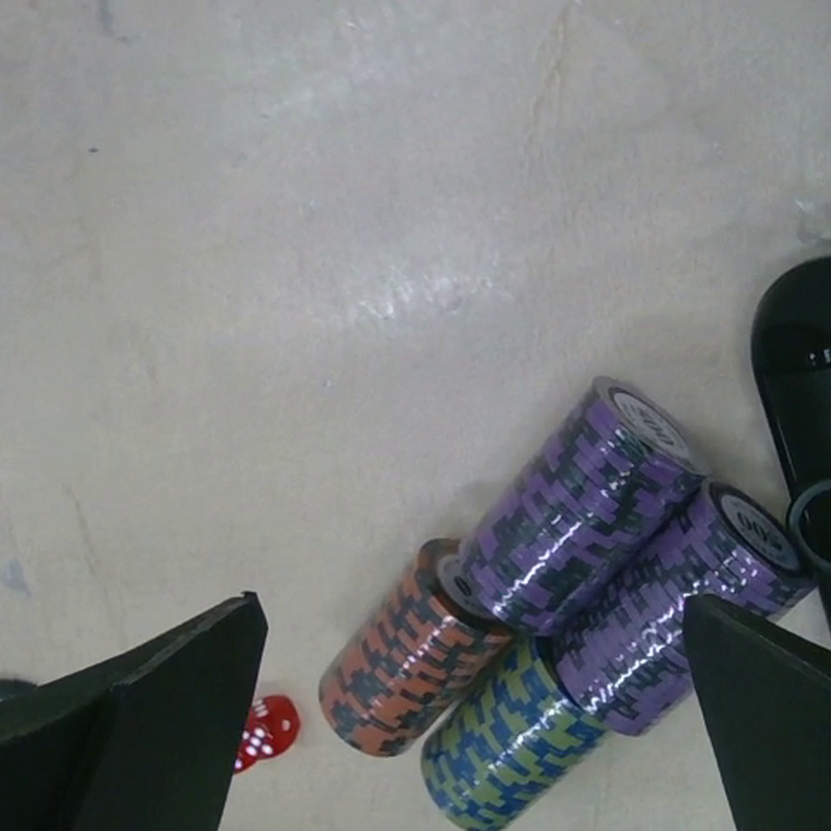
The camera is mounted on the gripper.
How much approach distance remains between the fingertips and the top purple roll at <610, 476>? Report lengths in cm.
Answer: It's 4.7cm.
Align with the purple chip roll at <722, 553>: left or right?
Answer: Right!
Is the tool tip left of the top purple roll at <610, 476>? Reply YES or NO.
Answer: YES
